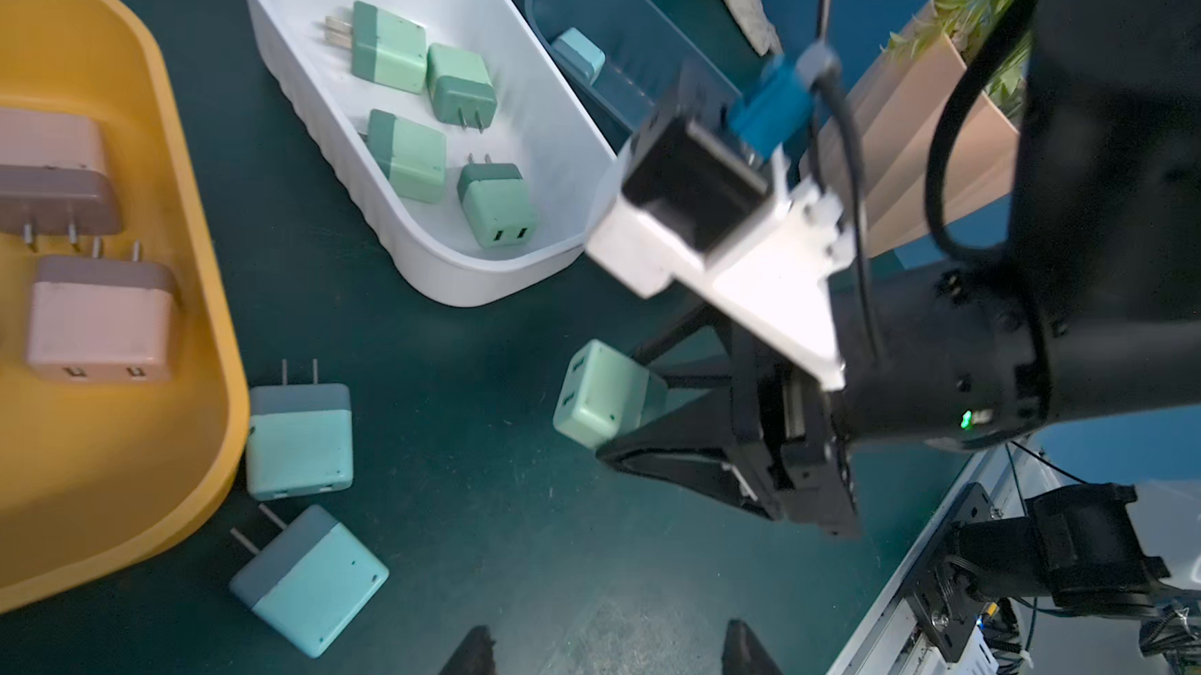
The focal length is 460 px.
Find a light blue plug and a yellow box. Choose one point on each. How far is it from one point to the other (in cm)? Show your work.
Light blue plug: pixel (315, 575), depth ~ 19.1 cm
Yellow box: pixel (94, 474), depth ~ 18.6 cm
Offset across the image ~ 9.6 cm
Depth offset = 19.1 - 18.6 = 0.5 cm
Distance = sqrt(offset across the image**2 + depth offset**2) = sqrt(9.6**2 + 0.5**2) = 9.6 cm
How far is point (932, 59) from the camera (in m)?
0.434
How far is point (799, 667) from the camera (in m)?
0.317
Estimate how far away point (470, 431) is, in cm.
26.6
